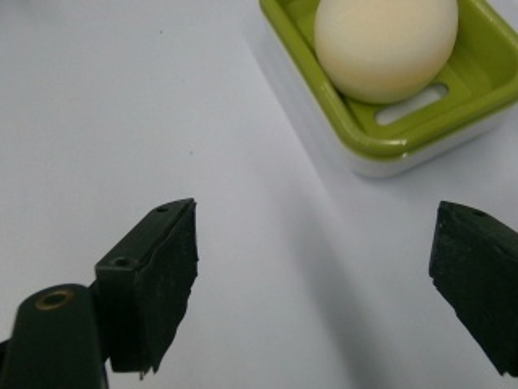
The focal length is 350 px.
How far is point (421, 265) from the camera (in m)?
0.162
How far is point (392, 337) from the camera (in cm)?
15.3
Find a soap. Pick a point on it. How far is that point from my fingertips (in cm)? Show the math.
Where the fingertips would meet: at (307, 221), depth ≈ 11.2 cm
Soap: at (386, 44), depth ≈ 15.4 cm
Ahead = object depth − fingertip depth = 15.4 − 11.2 = 4.2 cm
Right of the fingertips ≈ 3.8 cm
Down from the fingertips ≈ -7.4 cm
Distance = √(ahead² + right² + down²) = √(4.2² + 3.8² + (-7.4)²) = 9.3 cm
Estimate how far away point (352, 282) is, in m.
0.164
